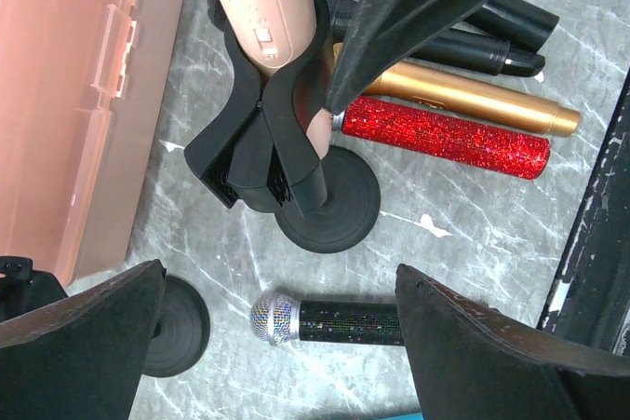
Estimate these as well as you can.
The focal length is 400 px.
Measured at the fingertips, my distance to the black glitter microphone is 237 millimetres.
